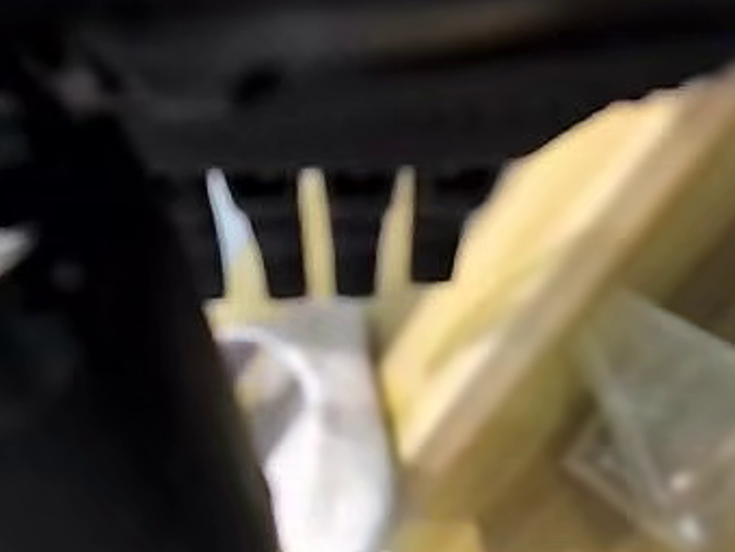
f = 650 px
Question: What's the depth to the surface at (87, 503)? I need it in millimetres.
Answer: It's about 52 millimetres away.

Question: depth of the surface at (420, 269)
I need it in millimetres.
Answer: Its depth is about 155 millimetres.

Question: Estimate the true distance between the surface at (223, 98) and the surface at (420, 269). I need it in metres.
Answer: Roughly 0.11 metres in a straight line.

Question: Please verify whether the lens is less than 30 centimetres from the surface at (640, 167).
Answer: Yes.

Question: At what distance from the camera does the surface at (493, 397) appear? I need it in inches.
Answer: That's 8 inches.

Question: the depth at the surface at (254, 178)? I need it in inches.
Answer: Maybe 5 inches.

